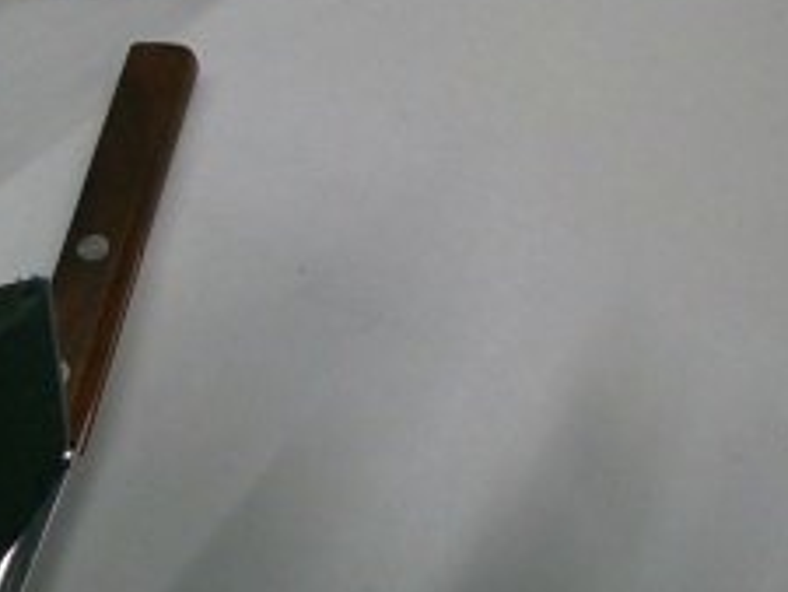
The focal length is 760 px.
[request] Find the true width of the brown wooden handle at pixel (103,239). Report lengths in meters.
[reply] 0.014 m
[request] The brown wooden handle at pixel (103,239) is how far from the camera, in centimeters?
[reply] 14.7 cm
